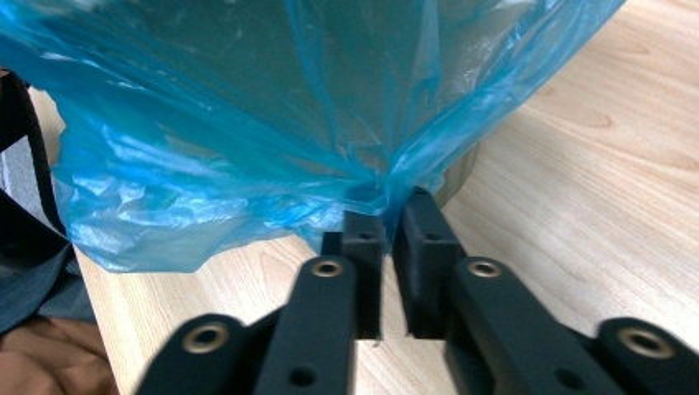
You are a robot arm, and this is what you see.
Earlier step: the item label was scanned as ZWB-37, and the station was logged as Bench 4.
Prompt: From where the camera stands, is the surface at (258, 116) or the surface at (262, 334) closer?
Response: the surface at (262, 334)

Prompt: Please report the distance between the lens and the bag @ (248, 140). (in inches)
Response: Roughly 4 in from the viewpoint.

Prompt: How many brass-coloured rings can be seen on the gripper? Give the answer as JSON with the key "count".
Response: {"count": 4}

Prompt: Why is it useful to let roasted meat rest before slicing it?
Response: Resting helps the meat keep more of its juices when it is cut.

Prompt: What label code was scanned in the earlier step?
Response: The scanned label code was ZWB-37.

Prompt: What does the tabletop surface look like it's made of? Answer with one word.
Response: Wood

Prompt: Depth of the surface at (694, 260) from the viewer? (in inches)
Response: Estimated at 7 in.

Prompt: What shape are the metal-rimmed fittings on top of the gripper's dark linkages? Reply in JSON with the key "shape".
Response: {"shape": "round"}

